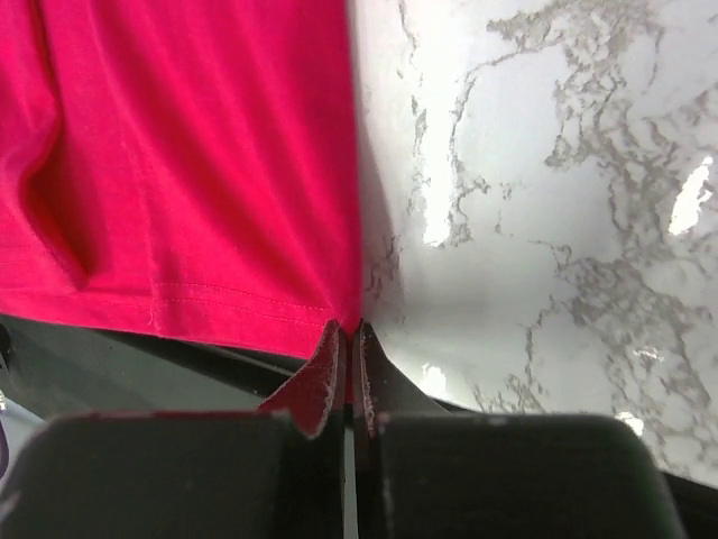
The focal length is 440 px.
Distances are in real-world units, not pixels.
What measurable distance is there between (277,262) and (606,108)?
0.352 feet

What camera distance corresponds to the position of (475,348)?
0.444ft

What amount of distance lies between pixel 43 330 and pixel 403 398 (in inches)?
12.44

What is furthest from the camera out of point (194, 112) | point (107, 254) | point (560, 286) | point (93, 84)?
point (107, 254)

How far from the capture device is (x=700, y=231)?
9.6cm

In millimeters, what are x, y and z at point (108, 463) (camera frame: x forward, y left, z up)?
(32, 18, -14)

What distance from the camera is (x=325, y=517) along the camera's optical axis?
2.51 inches

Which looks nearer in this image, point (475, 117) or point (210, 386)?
point (475, 117)

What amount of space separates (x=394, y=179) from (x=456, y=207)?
20 millimetres

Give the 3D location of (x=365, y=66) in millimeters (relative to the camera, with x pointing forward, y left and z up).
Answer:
(120, -2, 56)

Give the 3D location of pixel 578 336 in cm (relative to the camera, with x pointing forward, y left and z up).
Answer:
(11.8, -6.0, -1.8)

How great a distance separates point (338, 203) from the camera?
0.135 m

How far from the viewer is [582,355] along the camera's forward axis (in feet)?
0.391

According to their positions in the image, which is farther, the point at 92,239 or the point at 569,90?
the point at 92,239

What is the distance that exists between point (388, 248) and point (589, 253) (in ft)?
0.185

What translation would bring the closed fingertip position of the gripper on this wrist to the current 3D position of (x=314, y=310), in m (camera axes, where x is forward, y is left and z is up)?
(0.007, 0.013, 0.007)

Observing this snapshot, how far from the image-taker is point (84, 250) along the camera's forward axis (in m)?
0.212

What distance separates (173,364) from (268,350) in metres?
0.086

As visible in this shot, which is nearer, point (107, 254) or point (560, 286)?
point (560, 286)

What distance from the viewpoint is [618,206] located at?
4.01 inches

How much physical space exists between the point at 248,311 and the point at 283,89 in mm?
83

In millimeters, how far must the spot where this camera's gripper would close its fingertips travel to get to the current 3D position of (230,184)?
67

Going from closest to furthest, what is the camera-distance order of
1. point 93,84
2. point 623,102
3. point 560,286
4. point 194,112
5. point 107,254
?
1. point 623,102
2. point 560,286
3. point 194,112
4. point 93,84
5. point 107,254

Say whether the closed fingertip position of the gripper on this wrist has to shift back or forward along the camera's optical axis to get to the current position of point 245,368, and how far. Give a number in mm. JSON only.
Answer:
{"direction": "forward", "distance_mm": 58}

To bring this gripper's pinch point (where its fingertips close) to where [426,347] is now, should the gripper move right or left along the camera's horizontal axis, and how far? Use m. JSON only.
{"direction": "right", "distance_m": 0.025}

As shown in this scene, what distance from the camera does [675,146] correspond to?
0.303 feet

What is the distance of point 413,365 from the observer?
0.150m
